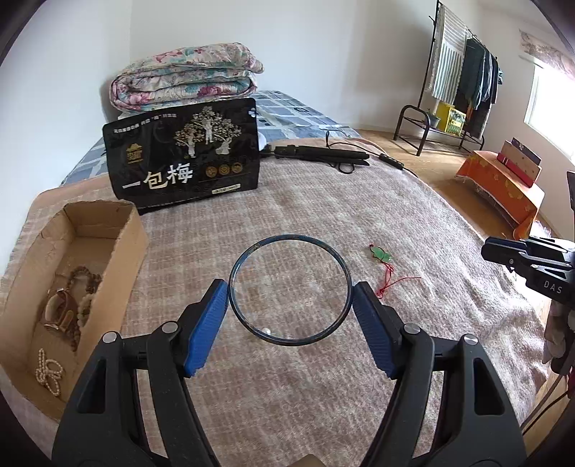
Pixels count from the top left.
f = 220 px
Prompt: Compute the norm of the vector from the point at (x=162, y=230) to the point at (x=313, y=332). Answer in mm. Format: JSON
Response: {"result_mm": 236}

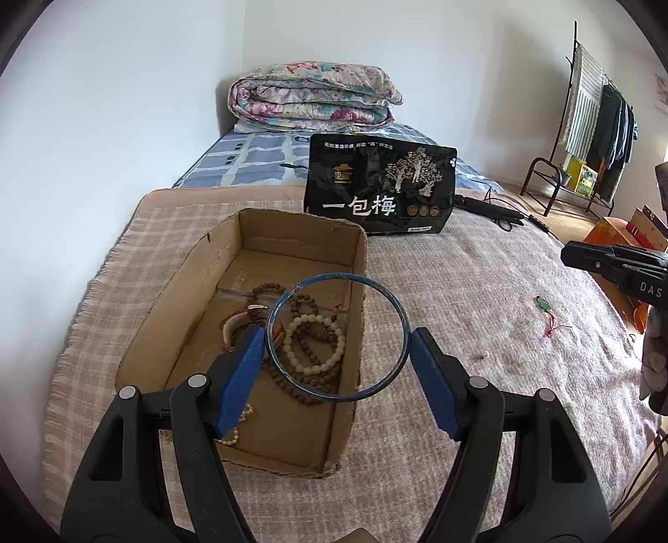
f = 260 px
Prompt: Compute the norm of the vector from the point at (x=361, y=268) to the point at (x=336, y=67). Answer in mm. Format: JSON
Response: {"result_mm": 1001}

